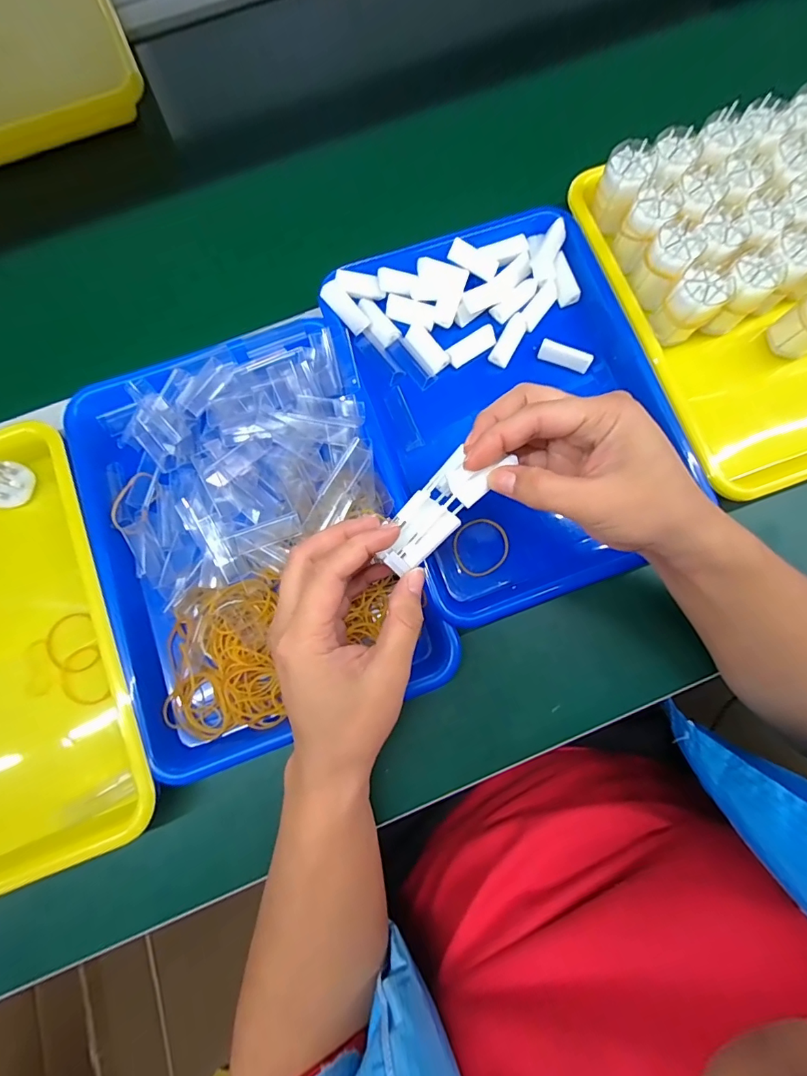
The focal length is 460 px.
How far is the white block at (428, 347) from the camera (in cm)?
40.8
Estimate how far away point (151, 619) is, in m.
0.349
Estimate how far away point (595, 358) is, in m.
0.380
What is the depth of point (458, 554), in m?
0.384
